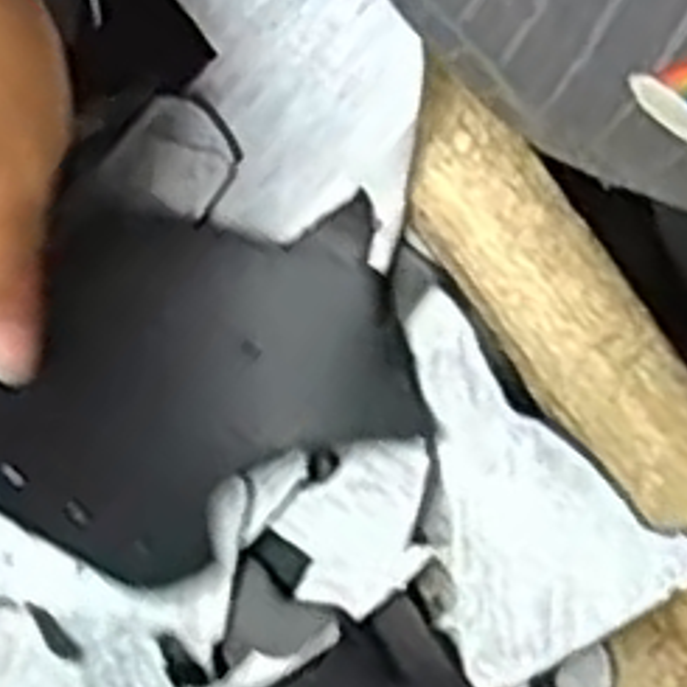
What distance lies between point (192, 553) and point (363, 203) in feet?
0.353

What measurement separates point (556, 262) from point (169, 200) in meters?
0.110

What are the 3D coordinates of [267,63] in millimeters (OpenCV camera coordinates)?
(-21, -76, 435)

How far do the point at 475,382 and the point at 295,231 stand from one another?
2.54 inches

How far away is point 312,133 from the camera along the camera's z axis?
17.13 inches

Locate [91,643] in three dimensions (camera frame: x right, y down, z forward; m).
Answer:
(-0.070, 0.083, 0.462)

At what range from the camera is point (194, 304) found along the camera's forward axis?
44.1 cm

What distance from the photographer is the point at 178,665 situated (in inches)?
17.99

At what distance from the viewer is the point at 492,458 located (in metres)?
0.433

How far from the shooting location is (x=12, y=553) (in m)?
0.460

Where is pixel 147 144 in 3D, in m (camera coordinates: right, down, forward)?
(-0.054, -0.055, 0.442)

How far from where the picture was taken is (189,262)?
1.463 feet

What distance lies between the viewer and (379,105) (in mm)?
416

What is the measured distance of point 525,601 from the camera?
0.429 metres

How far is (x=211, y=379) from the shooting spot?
0.440m
